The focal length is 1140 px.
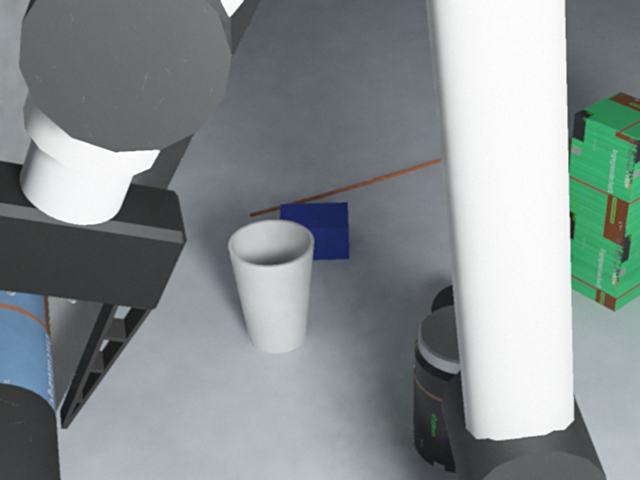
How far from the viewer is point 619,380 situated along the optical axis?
1092 mm

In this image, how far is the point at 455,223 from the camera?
643 mm

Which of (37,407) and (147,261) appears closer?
(147,261)

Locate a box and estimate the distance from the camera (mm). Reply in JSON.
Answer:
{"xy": [606, 201], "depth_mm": 1129}

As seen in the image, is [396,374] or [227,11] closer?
[227,11]

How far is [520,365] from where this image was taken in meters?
0.677

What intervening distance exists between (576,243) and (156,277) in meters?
0.660

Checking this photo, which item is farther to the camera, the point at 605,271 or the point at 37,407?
the point at 605,271

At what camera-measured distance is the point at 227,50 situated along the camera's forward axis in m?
0.497

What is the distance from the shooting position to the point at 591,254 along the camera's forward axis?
117.4 cm

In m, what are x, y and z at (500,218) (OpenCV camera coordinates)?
(0.099, -0.012, 0.620)

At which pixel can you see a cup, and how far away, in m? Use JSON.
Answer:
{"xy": [273, 285], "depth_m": 1.086}

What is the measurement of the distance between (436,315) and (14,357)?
15.49 inches

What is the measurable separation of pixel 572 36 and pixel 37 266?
132.3 cm

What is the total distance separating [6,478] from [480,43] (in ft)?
1.175

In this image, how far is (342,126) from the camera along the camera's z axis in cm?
154.5

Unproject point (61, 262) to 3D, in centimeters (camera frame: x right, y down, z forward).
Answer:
(-13.8, 1.2, 60.7)

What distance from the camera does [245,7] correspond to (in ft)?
13.922

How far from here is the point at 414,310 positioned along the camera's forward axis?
3.924ft
